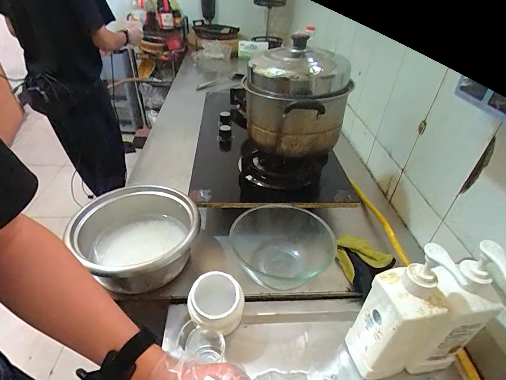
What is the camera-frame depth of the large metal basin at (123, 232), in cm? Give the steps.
Opposite edges: (63, 235), (198, 235)
True size parallel to the image plane ≈ 29.6 cm
Size in pixels = 198 - 63 = 135 px
Focal length ≈ 290 px
Depth = focal length · true size / size in pixels = 290 · 29.6 / 135 = 63.6 cm
